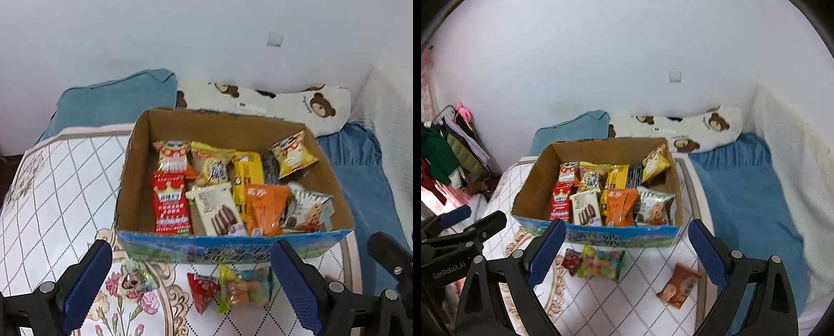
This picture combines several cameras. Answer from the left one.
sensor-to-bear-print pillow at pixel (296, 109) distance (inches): 42
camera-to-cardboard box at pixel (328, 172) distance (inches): 14
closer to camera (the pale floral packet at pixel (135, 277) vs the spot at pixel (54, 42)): pale floral packet at pixel (135, 277)
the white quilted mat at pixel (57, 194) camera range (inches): 14
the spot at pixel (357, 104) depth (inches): 46
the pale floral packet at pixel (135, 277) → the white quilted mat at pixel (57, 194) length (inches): 9
